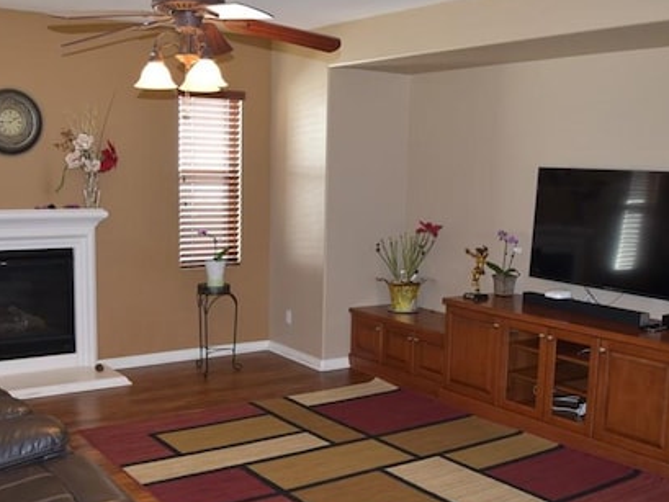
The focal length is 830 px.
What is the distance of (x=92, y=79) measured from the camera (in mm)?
6332

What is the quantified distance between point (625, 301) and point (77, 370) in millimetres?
3973

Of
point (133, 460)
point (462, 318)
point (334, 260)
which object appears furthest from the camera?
point (334, 260)

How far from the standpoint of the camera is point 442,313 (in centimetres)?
661

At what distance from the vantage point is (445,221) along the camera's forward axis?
657 centimetres

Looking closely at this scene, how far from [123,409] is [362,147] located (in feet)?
9.12

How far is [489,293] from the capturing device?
6120mm

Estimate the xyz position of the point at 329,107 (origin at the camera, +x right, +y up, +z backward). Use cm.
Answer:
(-4, 111, -648)

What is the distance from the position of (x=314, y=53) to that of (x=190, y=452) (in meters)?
3.26

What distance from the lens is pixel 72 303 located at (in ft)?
20.8

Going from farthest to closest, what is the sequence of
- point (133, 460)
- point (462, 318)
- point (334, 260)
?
point (334, 260)
point (462, 318)
point (133, 460)

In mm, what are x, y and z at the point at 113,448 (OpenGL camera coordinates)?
(-1286, -1152, -4730)

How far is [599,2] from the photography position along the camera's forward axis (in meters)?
4.32

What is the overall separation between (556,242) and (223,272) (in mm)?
2634

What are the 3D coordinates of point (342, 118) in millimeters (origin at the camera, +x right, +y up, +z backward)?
(62, 1038, -6562)

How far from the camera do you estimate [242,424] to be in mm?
5230

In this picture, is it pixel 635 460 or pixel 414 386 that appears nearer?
pixel 635 460

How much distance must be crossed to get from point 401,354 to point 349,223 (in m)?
1.17

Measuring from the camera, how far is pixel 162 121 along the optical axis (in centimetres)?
665

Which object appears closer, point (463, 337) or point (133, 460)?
point (133, 460)

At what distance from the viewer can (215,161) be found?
693 centimetres

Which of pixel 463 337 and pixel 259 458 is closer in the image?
pixel 259 458

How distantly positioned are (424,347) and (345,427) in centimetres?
109
